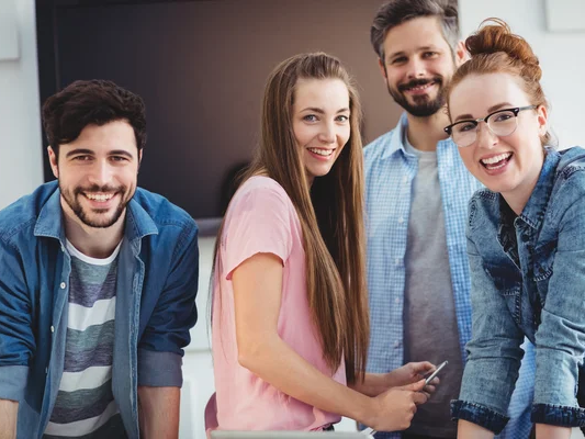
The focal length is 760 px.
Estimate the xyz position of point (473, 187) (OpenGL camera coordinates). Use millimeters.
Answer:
(503, 90, -2129)

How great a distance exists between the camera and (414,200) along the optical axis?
2.17 meters

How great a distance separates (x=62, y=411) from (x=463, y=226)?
114 cm

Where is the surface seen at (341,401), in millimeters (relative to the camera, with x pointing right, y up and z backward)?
(101, -373, -1570)

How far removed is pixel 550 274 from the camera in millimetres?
1517

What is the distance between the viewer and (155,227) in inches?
72.6

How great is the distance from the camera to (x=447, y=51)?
7.18ft

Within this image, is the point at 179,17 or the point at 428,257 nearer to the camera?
the point at 428,257

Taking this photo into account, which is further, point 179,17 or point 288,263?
point 179,17

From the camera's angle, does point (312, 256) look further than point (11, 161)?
No

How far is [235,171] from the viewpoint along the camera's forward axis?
8.62 ft

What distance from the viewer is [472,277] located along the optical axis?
168 cm

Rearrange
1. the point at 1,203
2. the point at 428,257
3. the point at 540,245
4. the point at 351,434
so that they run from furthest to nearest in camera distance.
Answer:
the point at 1,203
the point at 428,257
the point at 540,245
the point at 351,434

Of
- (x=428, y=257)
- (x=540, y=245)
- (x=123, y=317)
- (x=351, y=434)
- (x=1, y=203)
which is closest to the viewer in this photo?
(x=351, y=434)

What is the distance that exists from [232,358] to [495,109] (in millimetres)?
748

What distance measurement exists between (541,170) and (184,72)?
4.66ft

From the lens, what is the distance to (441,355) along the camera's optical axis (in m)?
2.10

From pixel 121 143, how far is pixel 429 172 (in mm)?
898

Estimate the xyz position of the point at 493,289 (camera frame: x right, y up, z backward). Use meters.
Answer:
(0.42, -0.15, -1.62)

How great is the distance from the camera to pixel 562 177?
1.50 meters

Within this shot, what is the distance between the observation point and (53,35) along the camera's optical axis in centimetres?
254

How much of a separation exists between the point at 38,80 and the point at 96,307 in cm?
105

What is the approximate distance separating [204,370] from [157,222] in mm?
877
